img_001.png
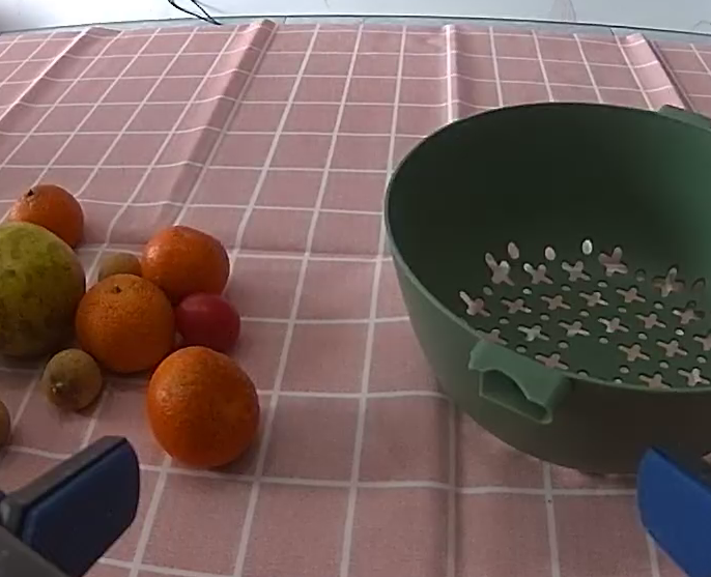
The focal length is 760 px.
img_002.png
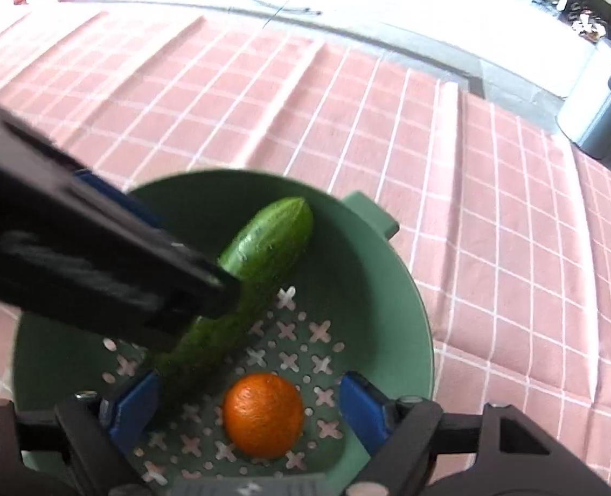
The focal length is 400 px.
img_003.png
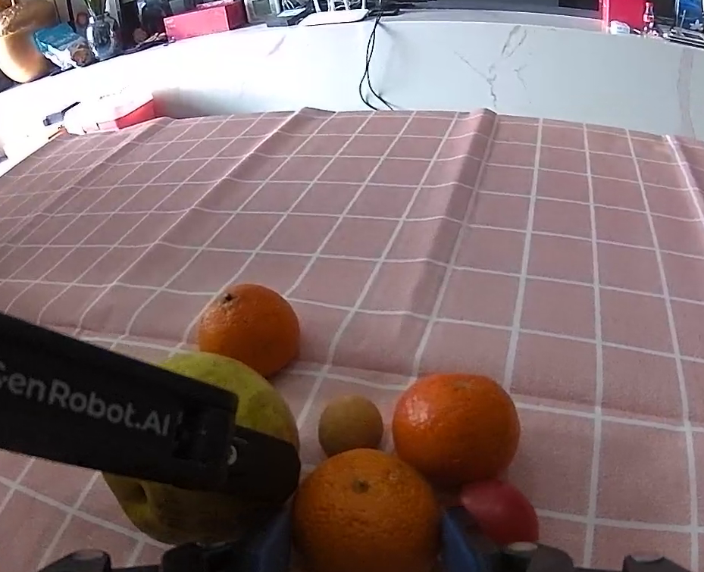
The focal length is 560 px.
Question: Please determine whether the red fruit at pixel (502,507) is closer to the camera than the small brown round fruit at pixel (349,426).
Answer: yes

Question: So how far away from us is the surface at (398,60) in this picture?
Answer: approx. 154.8 cm

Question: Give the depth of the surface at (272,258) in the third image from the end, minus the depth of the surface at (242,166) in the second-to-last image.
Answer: 7.6 cm

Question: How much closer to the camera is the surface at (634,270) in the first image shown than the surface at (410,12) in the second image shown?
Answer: 96.1 cm

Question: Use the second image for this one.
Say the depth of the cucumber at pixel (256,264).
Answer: approx. 19.5 cm

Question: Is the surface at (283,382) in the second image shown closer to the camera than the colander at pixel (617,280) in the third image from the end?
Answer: yes

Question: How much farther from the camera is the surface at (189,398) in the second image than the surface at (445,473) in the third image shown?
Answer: 3.6 cm

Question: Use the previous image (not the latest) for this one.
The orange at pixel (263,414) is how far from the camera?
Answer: approx. 17.7 cm

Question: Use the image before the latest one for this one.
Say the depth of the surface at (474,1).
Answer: approx. 120.6 cm

